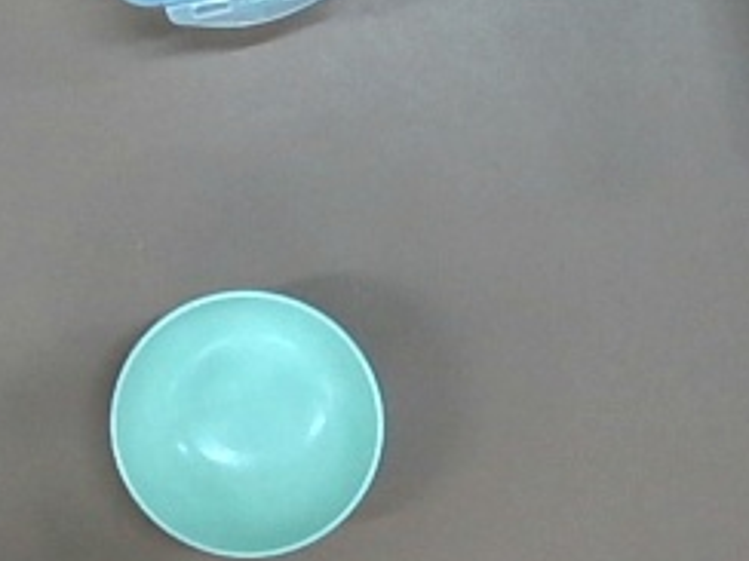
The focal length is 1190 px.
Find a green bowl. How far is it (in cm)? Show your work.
Position in the image: (250, 424)
Endpoints: (108, 426), (385, 426)
Size in the image = 385 - 108 = 277 px
True size ≈ 13.8 cm
Distance = focal length × true size / size in the image = 1190 × 13.8 / 277 = 59.3 cm
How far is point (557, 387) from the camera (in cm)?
63.5
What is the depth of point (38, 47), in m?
0.619
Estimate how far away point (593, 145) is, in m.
0.619
